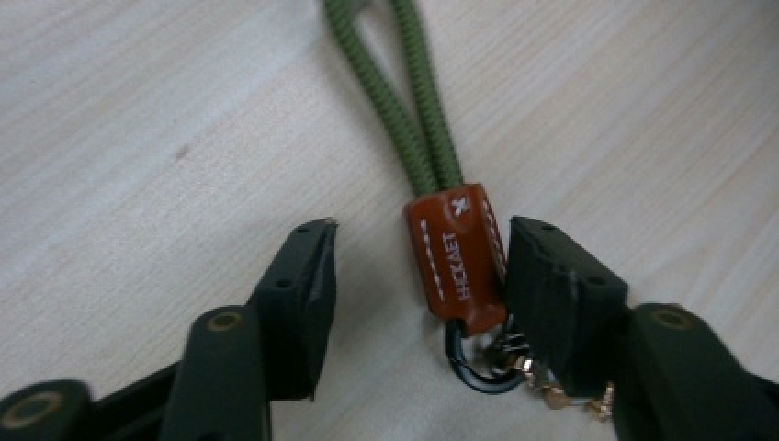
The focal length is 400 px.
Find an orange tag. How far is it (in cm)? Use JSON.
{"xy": [451, 217], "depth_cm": 10.5}
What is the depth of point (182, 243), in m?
0.103
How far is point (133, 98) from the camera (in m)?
0.102
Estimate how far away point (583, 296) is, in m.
0.066
